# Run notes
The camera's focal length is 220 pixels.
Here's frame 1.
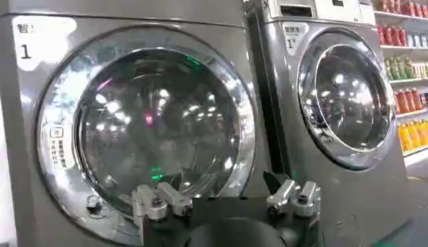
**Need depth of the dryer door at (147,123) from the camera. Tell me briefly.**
The camera is 23.7 in from the dryer door at (147,123).

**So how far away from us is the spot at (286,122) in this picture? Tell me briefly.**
I'd say 29.7 in.

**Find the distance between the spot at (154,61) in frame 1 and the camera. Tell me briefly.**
I'd say 23.5 in.

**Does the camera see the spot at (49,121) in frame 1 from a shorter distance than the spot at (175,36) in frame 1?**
Yes

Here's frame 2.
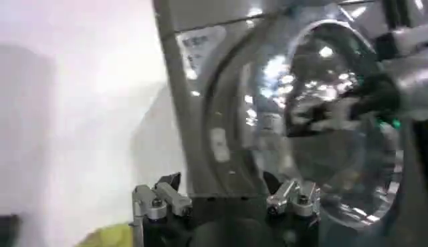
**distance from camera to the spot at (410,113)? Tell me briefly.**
14.2 in, roughly.

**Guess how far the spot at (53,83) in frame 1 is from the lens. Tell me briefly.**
Its depth is about 19.1 in.

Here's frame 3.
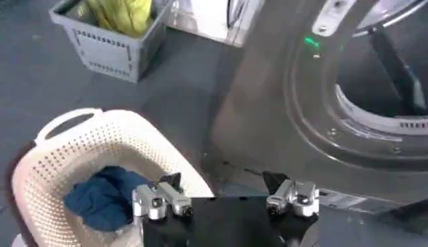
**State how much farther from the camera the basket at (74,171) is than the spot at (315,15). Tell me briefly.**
by 9.8 in

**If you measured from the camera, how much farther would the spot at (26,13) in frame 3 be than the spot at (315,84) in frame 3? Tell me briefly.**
Depth difference is 25.7 in.

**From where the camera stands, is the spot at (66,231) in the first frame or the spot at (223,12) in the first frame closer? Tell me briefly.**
It's the spot at (66,231) in the first frame.

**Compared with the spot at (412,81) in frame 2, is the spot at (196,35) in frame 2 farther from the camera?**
Yes

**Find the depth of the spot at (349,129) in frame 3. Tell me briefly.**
About 17.8 in from the camera.

